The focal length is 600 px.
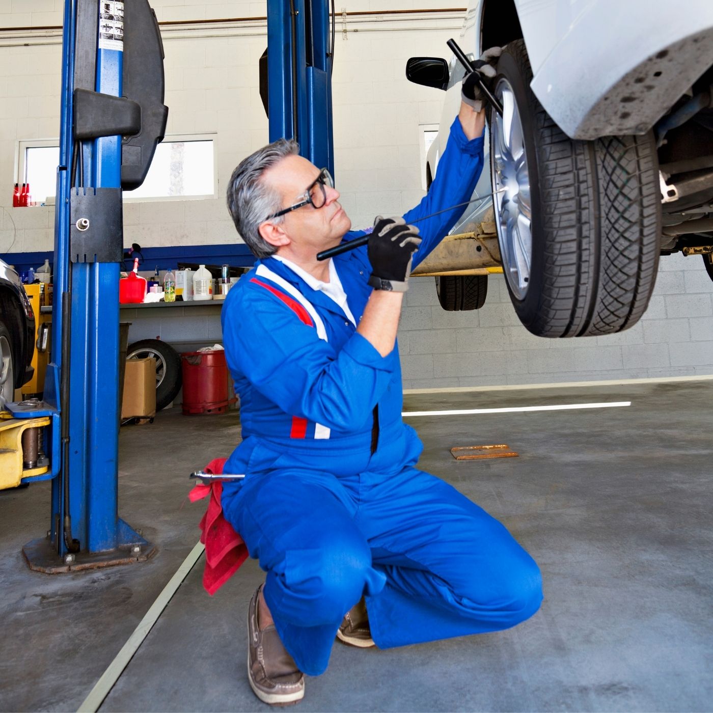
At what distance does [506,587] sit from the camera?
1.00m

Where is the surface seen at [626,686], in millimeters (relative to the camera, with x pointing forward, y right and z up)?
(1045, 468, -573)

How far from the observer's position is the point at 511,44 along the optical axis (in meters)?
1.24

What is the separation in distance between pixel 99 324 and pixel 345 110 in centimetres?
467

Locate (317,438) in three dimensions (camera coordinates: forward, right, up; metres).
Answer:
(1.11, -0.07, -0.15)

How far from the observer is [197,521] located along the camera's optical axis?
6.80ft

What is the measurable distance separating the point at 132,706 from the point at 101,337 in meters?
1.06

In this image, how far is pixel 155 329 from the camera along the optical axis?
5.62 meters

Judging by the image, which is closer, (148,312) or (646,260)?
(646,260)

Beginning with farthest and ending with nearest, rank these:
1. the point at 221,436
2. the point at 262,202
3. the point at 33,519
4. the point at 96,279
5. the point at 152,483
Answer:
the point at 221,436
the point at 152,483
the point at 33,519
the point at 96,279
the point at 262,202

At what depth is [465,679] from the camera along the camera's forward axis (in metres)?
1.09

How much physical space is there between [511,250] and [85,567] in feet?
4.69

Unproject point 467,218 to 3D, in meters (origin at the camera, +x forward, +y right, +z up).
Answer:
(2.24, 0.41, 0.51)

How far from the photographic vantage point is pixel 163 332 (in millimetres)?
5617

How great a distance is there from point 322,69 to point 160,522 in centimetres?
235

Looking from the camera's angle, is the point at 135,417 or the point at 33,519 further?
the point at 135,417

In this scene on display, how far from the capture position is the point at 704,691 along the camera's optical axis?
1.02 meters

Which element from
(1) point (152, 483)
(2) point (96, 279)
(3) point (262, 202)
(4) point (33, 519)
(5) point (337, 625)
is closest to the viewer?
(5) point (337, 625)

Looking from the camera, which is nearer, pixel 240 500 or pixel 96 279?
pixel 240 500

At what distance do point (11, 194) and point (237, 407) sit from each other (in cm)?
301

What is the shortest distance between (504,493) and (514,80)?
1.51 meters

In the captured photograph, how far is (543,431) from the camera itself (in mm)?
3434

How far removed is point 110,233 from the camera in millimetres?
1787
